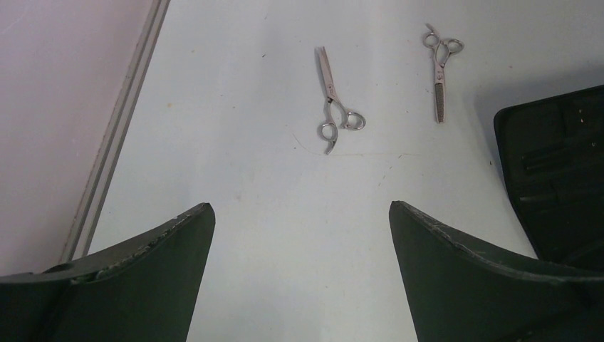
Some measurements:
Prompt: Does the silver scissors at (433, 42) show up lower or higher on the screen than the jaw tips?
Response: higher

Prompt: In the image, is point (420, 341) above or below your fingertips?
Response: below

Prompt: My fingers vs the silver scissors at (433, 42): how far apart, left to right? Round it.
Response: right 19 centimeters

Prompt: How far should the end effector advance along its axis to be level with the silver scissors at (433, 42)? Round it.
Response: 35 centimeters

